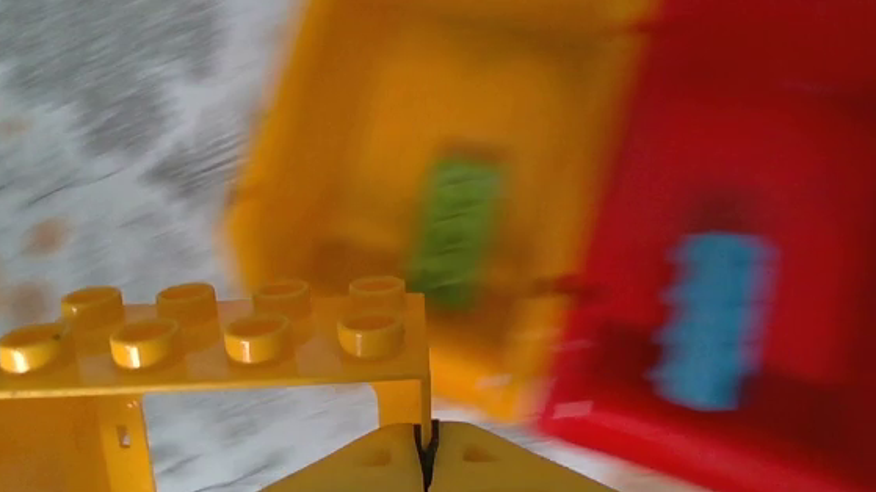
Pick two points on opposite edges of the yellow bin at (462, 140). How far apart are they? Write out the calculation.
Actual span ≈ 11.7 cm
Opposite edges: (278, 86), (601, 182)
Apparent span = √((601 − 278)² + (182 − 86)²) = 337 px
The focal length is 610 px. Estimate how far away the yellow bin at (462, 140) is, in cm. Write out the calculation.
Distance from the camera = focal length × actual span / apparent span = 610 × 11.7 / 337 = 21.2 cm
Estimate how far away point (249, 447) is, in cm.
28.7
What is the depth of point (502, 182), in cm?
27.4
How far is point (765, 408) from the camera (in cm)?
24.3
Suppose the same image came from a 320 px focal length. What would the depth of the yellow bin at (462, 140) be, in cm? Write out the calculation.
Distance from the camera = focal length × actual span / apparent span = 320 × 11.7 / 337 = 11.1 cm
